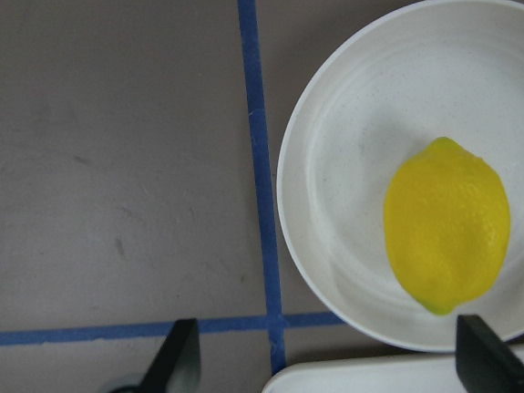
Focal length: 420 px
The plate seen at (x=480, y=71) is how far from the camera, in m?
Roughly 0.244 m.

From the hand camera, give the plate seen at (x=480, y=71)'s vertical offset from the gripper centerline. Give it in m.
Nudge it 0.107 m up.

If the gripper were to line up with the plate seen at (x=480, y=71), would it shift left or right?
Right.

